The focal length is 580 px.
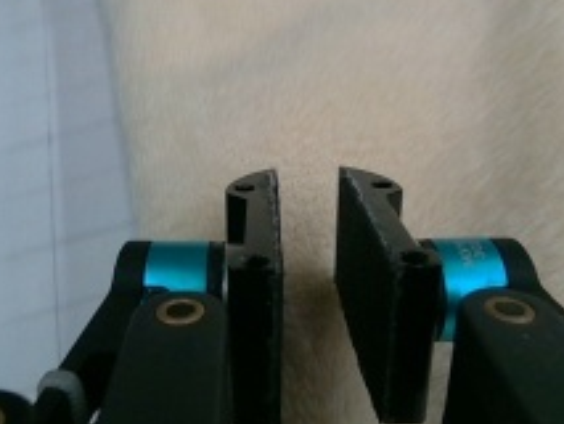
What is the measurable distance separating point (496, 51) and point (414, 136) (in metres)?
0.038

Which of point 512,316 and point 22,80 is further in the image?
point 22,80

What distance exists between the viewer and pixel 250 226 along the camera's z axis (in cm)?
8.6

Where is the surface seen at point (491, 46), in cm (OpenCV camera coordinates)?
(6.1, -4.8, 17.0)

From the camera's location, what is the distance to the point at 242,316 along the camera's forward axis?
0.077 metres

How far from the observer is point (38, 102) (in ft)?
0.602

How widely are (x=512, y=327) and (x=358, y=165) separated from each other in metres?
0.086

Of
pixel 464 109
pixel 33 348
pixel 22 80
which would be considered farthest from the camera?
pixel 22 80

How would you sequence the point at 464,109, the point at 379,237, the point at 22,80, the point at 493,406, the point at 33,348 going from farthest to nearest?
1. the point at 22,80
2. the point at 464,109
3. the point at 33,348
4. the point at 379,237
5. the point at 493,406

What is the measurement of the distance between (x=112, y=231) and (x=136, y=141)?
27 millimetres

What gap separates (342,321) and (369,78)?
0.268 feet

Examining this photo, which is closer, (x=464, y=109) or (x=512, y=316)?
(x=512, y=316)

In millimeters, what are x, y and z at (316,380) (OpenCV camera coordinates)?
(6, 31, 107)

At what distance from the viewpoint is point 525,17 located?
0.561 feet

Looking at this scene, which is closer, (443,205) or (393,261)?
(393,261)

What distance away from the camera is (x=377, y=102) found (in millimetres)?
164

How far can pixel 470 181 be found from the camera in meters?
0.150

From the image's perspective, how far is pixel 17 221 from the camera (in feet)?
0.523

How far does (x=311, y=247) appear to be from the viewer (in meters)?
0.127

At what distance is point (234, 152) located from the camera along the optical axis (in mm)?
147

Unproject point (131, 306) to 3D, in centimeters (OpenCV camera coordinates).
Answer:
(-2.1, 1.3, 7.8)

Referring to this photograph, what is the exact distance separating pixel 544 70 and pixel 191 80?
0.323ft

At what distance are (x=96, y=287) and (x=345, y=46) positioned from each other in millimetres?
101
